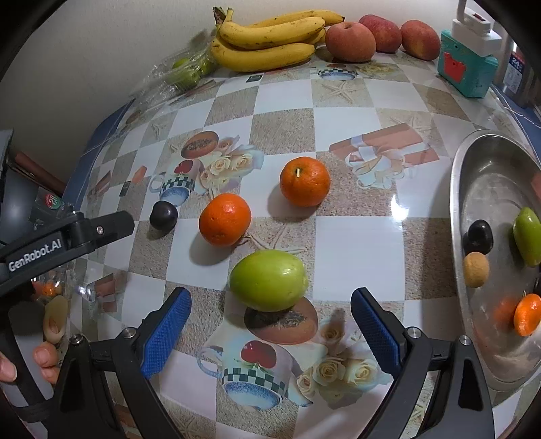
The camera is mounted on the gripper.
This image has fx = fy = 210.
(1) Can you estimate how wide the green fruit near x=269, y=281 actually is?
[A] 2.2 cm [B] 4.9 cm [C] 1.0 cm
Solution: B
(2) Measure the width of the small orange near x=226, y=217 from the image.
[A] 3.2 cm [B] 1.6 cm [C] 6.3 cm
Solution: A
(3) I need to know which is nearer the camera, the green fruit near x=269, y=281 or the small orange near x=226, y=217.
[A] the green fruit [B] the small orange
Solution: A
